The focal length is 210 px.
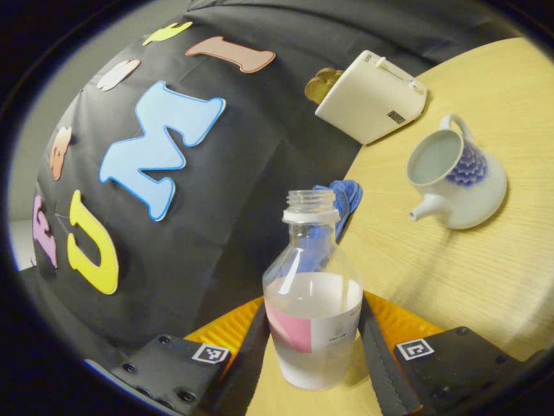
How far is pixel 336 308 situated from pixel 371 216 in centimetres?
26.7

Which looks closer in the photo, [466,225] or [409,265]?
[466,225]

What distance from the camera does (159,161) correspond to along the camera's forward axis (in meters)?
0.49

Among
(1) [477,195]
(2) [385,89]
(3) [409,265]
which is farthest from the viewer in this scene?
(2) [385,89]

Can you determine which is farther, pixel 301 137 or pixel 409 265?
pixel 301 137

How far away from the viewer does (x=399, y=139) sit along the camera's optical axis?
13.69 inches

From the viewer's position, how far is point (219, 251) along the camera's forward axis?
51.8 cm

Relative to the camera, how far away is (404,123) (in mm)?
300

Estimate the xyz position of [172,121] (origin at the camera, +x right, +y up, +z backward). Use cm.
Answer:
(-30.9, 27.3, -48.1)

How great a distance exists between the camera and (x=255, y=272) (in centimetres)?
53.1

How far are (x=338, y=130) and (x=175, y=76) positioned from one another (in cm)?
57.3

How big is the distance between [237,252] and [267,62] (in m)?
0.65

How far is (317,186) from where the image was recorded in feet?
1.71

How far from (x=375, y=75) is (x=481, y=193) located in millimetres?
296

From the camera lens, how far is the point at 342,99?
33.9 centimetres

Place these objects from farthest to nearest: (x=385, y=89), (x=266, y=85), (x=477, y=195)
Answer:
(x=266, y=85)
(x=385, y=89)
(x=477, y=195)

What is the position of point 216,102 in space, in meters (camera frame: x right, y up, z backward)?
(-0.182, 0.331, -0.487)

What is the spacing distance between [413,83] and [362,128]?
0.567ft

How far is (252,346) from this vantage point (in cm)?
7.9

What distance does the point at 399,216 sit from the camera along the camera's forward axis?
24.7 centimetres

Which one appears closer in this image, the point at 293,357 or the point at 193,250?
the point at 293,357

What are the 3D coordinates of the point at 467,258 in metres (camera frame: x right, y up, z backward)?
(0.159, -0.051, -0.111)

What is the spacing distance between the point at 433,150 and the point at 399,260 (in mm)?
147
